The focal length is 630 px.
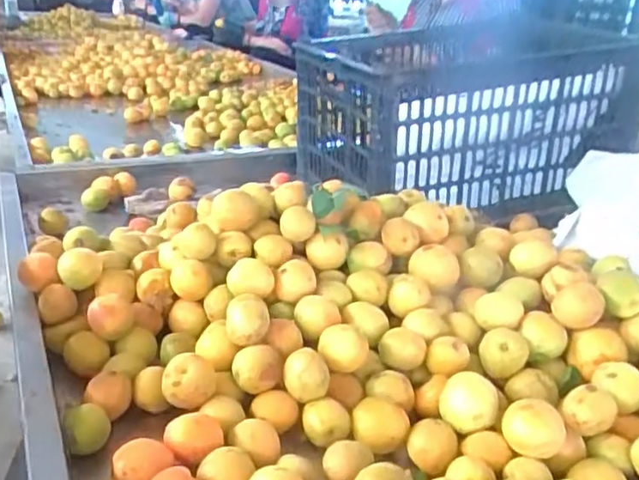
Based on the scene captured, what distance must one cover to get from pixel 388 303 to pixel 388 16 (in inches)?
66.70

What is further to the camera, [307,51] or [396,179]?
[307,51]

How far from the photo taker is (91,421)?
0.523 metres

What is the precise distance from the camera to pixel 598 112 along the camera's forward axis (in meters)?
1.081

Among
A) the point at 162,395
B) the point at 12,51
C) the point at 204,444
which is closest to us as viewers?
the point at 204,444

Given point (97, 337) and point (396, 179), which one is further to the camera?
point (396, 179)

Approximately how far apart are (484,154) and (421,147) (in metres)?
0.124

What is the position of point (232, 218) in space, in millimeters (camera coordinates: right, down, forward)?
(-100, -25, 718)

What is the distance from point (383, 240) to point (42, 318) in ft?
1.268

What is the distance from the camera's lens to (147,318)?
0.695 meters

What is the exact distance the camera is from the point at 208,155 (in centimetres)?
124.5

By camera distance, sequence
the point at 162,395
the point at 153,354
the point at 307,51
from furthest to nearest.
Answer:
the point at 307,51 → the point at 153,354 → the point at 162,395

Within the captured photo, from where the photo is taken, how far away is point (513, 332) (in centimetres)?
63.8

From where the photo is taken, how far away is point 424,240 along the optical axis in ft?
2.395

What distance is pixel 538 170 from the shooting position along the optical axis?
1.100 m

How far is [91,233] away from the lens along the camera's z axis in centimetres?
73.3

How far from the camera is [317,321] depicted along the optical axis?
2.069 ft

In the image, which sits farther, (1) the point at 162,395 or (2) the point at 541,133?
(2) the point at 541,133

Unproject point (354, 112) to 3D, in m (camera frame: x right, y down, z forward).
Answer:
(0.061, -0.231, 1.167)

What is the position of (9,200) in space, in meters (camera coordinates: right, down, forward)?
(-0.505, -0.065, 0.980)

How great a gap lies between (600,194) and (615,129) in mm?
244

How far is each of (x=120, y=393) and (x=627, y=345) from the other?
479 millimetres

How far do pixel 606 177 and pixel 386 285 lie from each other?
16.82 inches
